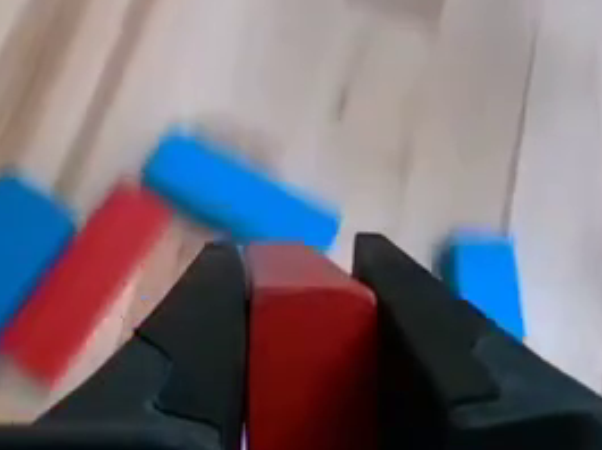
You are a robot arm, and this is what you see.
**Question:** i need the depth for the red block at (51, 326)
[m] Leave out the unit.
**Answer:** 0.253

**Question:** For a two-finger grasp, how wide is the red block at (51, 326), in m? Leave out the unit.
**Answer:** 0.023

